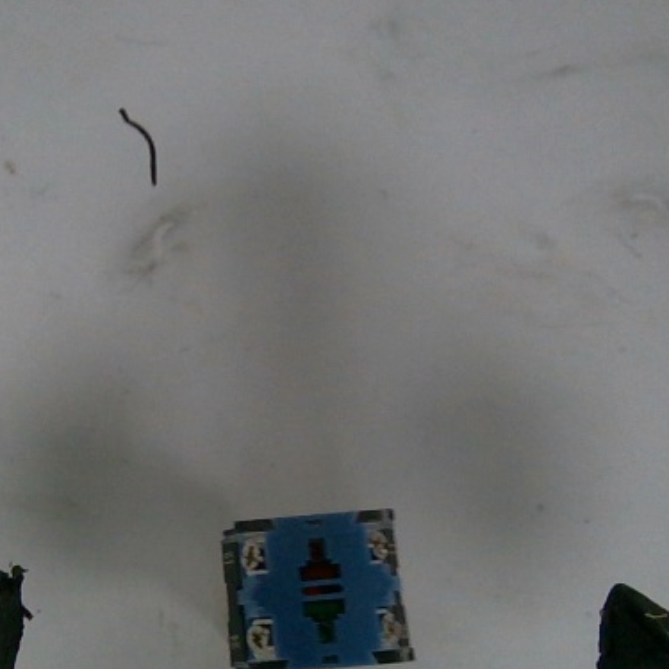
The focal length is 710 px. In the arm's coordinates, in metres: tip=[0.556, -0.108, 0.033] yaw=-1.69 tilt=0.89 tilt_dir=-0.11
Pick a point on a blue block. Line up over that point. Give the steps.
Blue block: pixel (318, 591)
Spot straight below the gripper: (282, 607)
Gap right in the picture ≈ 0.007 m
Gap up in the picture ≈ 0.003 m
Picture right, in the arm's axes = (cos(yaw), sin(yaw)) = (cos(-1.69), sin(-1.69)) = (-0.119, -0.993)
Picture up, in the arm's axes = (-sin(yaw), cos(yaw)) = (0.993, -0.119)
Move = gap right · picture right + gap up · picture up = 0.007 · (-0.119, -0.993) + 0.003 · (0.993, -0.119) = (0.002, -0.007) m
Target = tip + move = (0.556, -0.108) + (0.002, -0.007) = (0.558, -0.115) m
Distance to move = √(0.002² + (-0.007)²) = 0.007 m
Lined up already (within 0.02 m)? 0.007 < 0.02, so yes
